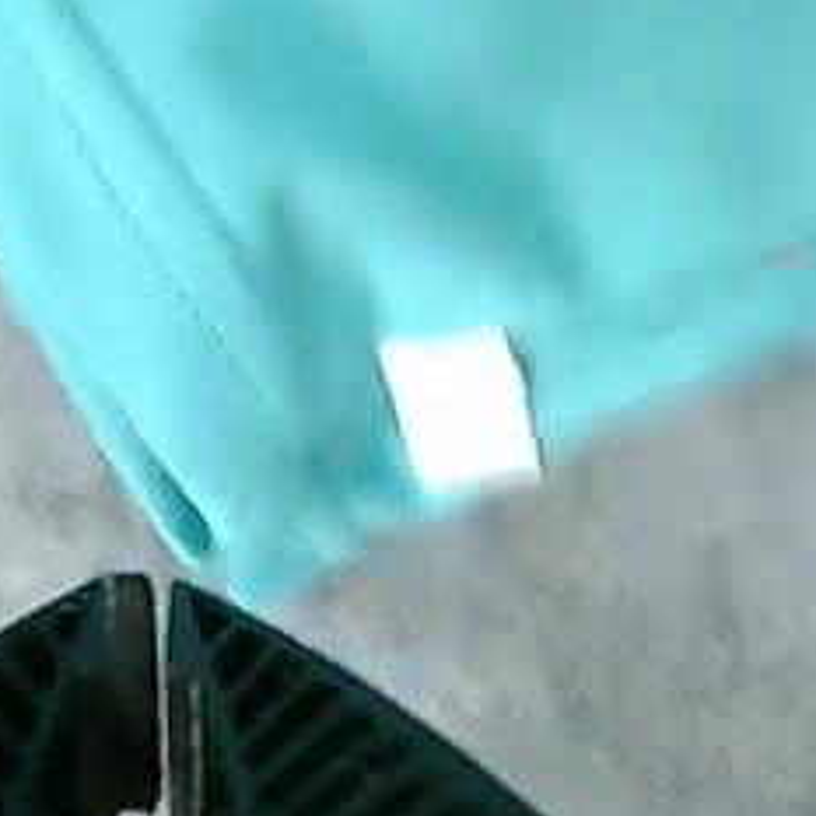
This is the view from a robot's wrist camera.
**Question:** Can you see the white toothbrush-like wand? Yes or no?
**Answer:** No.

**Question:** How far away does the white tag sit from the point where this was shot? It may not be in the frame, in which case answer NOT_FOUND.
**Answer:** Approximately 18.7 cm.

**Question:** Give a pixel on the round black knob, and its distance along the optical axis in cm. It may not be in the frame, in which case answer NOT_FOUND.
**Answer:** NOT_FOUND

